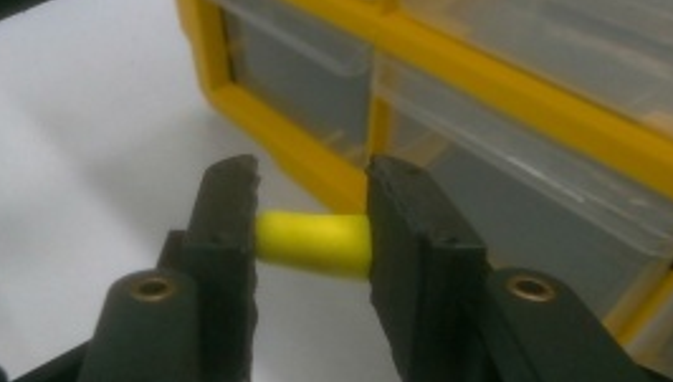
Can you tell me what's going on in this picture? A dark two-fingered gripper is holding a small yellow cylinder in front of a yellow-framed organizer with clear drawers on a pale surface.
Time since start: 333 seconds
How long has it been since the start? It has been 333 seconds since the start.
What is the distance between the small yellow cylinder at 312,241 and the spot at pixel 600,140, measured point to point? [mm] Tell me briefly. My estimate is 118 mm.
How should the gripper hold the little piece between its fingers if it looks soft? Gently, without squeezing hard
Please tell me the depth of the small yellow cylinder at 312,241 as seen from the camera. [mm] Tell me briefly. About 83 mm from the camera.
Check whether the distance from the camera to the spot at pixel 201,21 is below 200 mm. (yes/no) No
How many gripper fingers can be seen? There are two gripper fingers in view.
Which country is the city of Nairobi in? Kenya
